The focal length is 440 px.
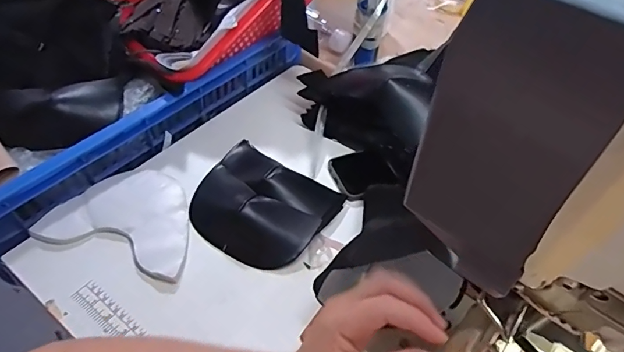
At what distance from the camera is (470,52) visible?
0.439ft

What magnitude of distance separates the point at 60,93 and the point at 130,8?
0.722 feet

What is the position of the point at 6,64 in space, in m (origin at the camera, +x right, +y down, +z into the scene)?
(-0.398, -0.144, 0.575)

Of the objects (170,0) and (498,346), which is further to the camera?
(170,0)

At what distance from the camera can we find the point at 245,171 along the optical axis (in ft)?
1.803

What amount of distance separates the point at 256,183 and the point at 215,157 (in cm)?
10.6

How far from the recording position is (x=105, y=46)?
62.1cm

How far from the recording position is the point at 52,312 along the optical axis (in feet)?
1.499

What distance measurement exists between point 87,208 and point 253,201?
0.199 m

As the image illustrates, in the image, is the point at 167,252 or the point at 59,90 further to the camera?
the point at 59,90

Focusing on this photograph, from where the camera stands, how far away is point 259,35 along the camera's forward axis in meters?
0.694

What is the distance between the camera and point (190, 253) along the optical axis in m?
0.509

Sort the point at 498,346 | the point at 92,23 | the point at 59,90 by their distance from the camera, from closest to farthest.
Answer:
the point at 498,346
the point at 59,90
the point at 92,23

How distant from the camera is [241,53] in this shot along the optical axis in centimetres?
66.9

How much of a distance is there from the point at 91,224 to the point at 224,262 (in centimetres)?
16.0

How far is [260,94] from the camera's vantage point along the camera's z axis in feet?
2.333

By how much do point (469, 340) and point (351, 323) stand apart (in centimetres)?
8.4

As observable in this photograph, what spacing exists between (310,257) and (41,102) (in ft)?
1.259

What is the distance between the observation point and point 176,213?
0.541m

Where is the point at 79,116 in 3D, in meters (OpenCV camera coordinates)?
(-0.298, -0.076, 0.567)

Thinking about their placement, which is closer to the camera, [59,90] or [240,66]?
[59,90]

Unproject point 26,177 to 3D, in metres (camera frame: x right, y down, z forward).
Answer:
(-0.322, 0.002, 0.498)

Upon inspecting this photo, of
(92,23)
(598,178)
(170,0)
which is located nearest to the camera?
(598,178)
